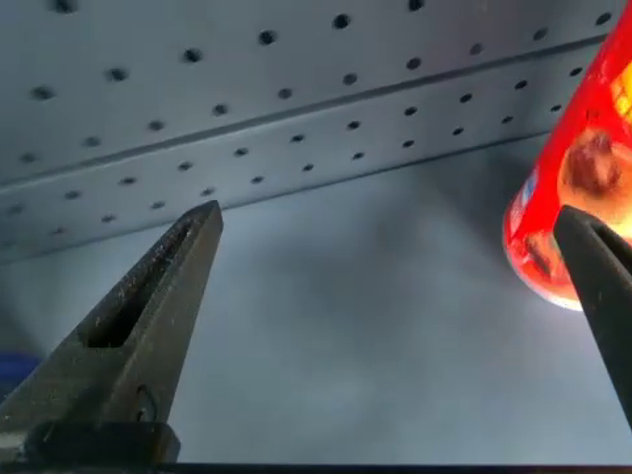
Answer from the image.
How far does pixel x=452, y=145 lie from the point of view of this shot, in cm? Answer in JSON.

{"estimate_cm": 20.4}

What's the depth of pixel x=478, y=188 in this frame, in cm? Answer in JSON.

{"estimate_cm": 19.8}

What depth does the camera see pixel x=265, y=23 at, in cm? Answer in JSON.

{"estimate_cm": 13.0}

